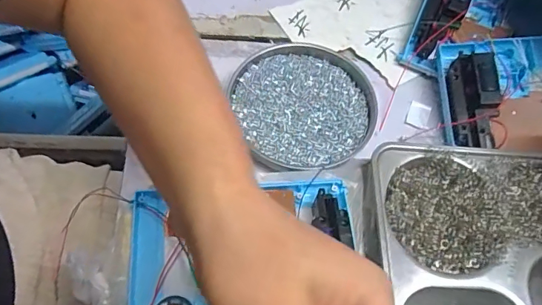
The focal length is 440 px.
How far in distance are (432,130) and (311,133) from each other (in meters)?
0.119

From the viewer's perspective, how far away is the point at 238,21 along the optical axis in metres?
0.472

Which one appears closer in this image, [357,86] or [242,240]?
[242,240]

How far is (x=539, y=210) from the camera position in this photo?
352mm

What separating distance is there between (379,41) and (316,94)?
0.107 meters

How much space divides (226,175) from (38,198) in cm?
29.7

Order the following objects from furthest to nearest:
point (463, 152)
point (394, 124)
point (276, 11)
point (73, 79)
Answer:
point (73, 79), point (276, 11), point (394, 124), point (463, 152)

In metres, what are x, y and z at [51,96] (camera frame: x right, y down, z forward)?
(-0.375, -0.096, 0.756)

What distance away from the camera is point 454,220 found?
1.131ft

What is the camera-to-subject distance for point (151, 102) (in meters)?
0.237

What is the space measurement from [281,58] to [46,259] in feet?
0.940

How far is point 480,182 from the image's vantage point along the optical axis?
0.361m

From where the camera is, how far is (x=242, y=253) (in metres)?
0.185

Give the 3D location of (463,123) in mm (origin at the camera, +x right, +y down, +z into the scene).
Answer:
(174, -26, 397)

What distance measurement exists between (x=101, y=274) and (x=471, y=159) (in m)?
0.310

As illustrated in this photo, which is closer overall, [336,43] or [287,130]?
[287,130]

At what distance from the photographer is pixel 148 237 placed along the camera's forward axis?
0.331 meters

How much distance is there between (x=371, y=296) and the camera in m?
0.178

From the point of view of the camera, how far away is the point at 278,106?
0.421 meters

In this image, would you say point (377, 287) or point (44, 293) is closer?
point (377, 287)

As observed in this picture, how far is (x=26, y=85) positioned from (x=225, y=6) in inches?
17.74

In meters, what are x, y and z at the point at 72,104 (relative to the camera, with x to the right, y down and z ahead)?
(-0.352, -0.085, 0.784)

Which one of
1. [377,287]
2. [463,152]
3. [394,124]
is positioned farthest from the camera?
[394,124]
